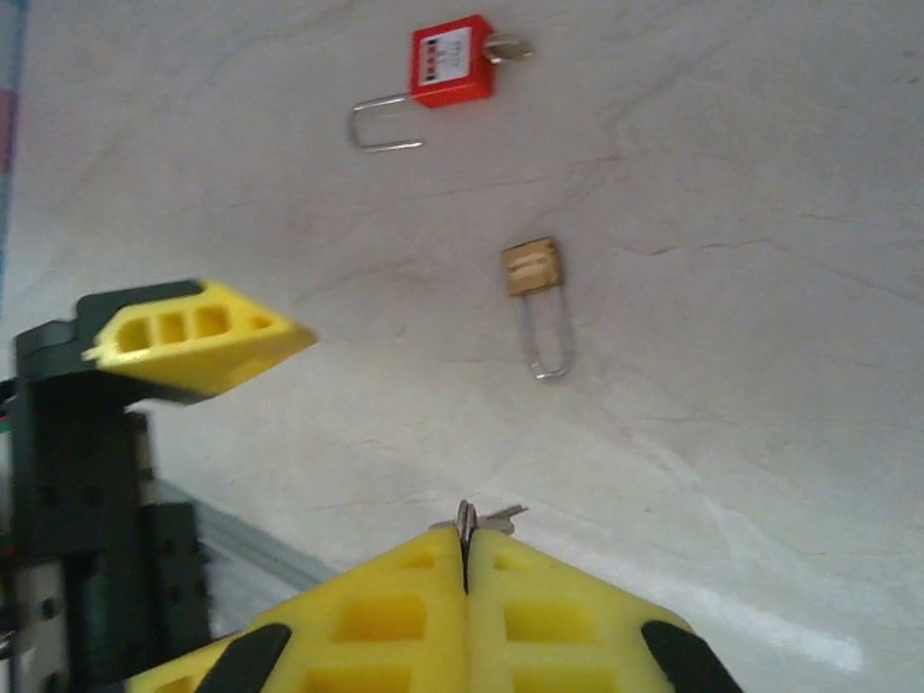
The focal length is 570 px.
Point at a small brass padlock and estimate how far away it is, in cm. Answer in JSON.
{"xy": [530, 263], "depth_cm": 29.9}
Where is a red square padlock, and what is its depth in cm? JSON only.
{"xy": [451, 68], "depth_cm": 31.1}
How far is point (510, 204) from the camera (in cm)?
31.7
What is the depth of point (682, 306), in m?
0.274
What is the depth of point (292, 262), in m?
0.397
